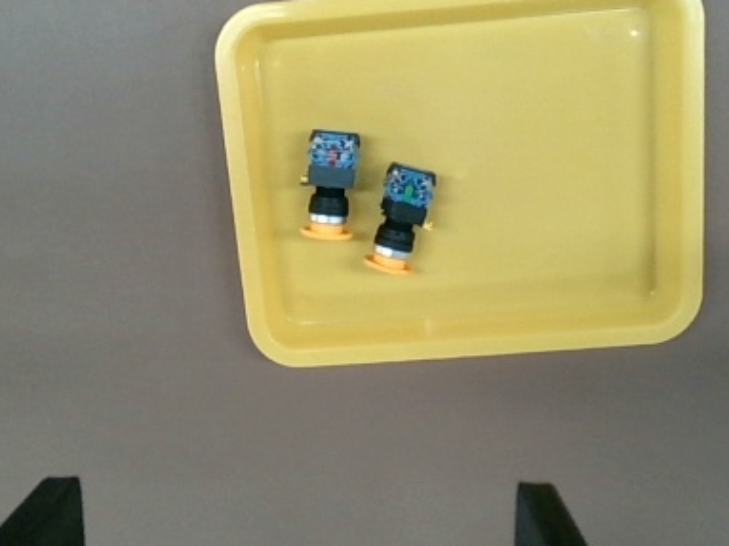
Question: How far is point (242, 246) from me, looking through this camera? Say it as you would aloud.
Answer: twenty-one inches

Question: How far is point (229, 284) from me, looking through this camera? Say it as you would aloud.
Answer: twenty-three inches

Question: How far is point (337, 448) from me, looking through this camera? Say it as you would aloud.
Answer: twenty-four inches

